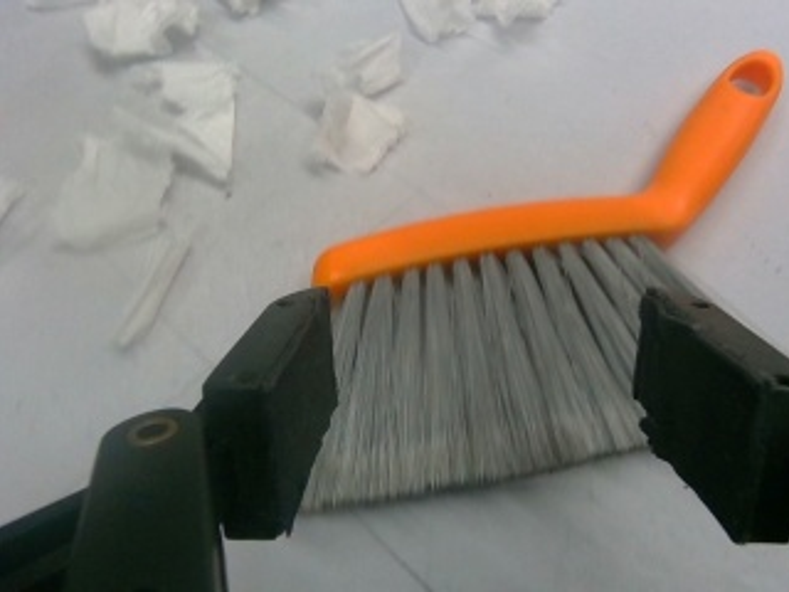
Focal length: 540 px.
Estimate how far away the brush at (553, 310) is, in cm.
15.4
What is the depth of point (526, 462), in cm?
13.4
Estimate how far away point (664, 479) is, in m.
0.142
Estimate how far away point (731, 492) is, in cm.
7.2
